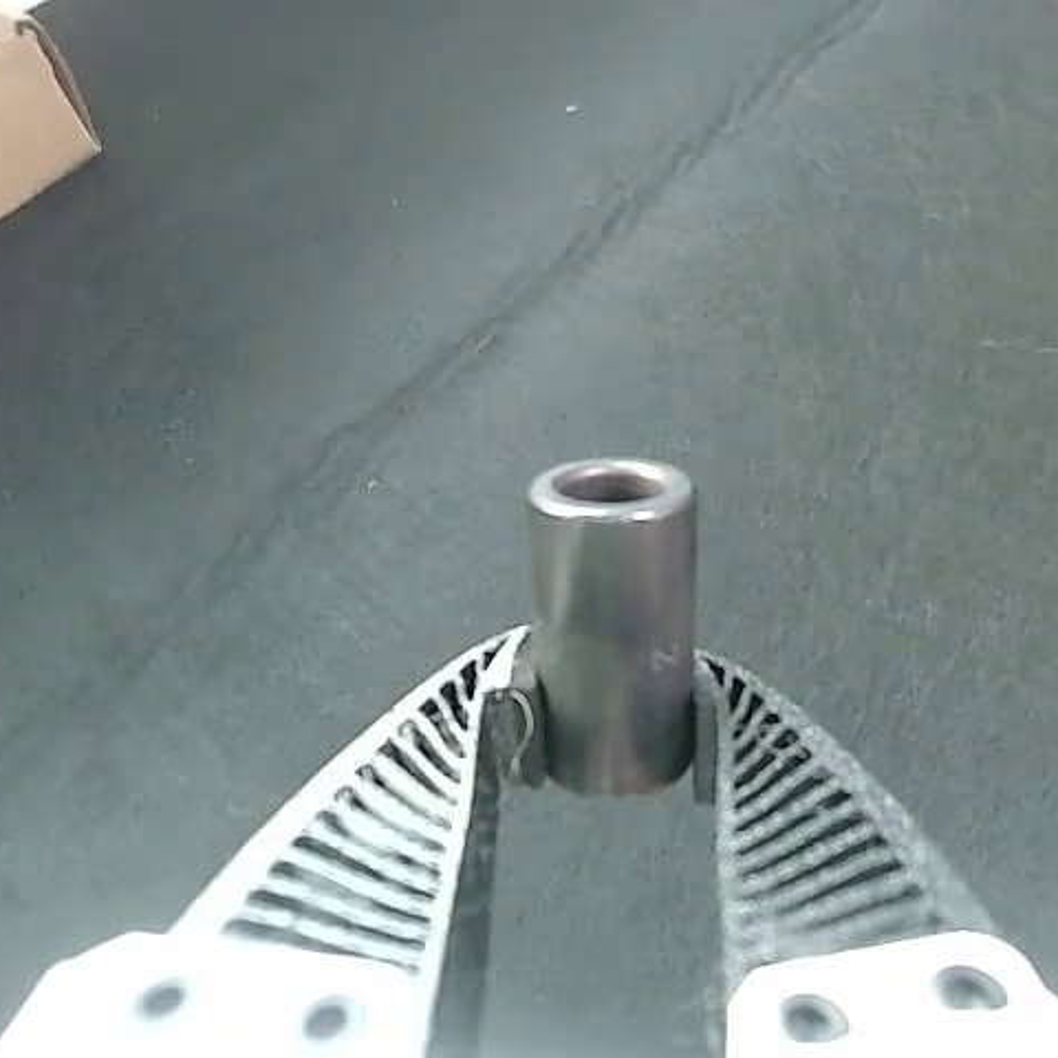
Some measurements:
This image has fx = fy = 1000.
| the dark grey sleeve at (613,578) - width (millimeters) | 19 |
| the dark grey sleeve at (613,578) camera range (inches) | 4 |
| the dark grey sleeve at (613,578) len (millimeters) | 41 |
